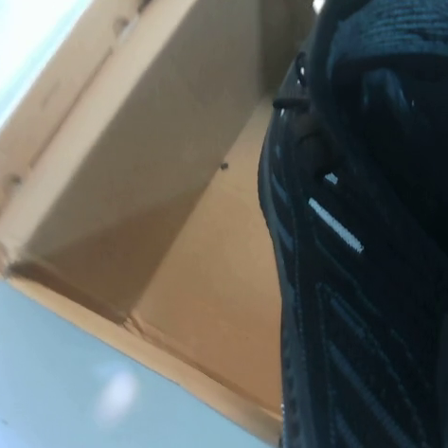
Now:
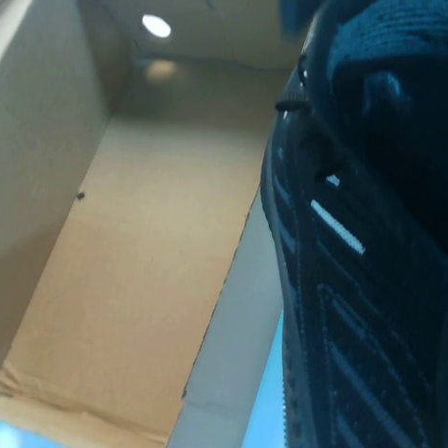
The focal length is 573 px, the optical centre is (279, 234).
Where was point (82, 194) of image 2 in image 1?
[226, 165]
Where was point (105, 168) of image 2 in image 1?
[251, 142]
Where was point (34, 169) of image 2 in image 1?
[190, 133]
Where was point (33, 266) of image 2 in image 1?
[172, 225]
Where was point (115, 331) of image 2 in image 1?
[239, 301]
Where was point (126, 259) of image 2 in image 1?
[259, 233]
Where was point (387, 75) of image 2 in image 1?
moved
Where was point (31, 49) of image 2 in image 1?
[209, 17]
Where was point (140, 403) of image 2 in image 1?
[255, 374]
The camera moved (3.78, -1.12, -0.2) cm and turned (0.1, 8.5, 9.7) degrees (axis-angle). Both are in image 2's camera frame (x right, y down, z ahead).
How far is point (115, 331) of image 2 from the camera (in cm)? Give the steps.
Same point in image 1: (239, 301)
Lens distortion: small
Without the rotation = (239, 301) rotated by (-0.1, -8.5, -9.7) degrees = (165, 317)
Shift in x = 165 - 115 = 50 px
Pixels from centre = 165 - 279 = -114 px
Depth = (focal length * move right - pixels from centre * move ahead) / shift = (573 * 3.78 - (-114) * (-0.2)) / 50 = (2165.94 - 22.8) / 50 = 2143.14 / 50 = 42.9 cm
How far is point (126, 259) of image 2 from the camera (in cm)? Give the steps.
Same point in image 1: (259, 233)
Lens distortion: small
Without the rotation = (259, 233) rotated by (-0.1, -8.5, -9.7) degrees = (173, 245)
Shift in x = 173 - 126 = 47 px
Pixels from centre = 173 - 279 = -106 px
Depth = (focal length * move right - pixels from centre * move ahead) / shift = (573 * 3.78 - (-106) * (-0.2)) / 47 = (2165.94 - 21.2) / 47 = 2144.74 / 47 = 45.6 cm
